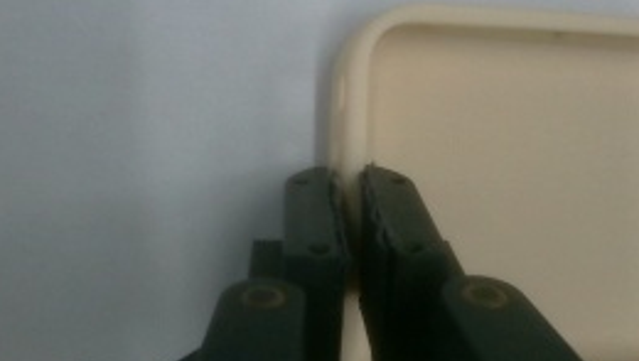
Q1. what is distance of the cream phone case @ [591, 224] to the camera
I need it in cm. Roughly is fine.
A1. 11 centimetres

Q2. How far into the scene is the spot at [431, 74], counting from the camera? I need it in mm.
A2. 97 millimetres

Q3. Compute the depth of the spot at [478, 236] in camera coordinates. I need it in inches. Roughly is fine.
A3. 4 inches

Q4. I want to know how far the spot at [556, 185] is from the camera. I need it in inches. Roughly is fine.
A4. 4 inches

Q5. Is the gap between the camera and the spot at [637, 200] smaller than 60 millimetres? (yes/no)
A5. no

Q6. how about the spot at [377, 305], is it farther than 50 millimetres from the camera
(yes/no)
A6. yes

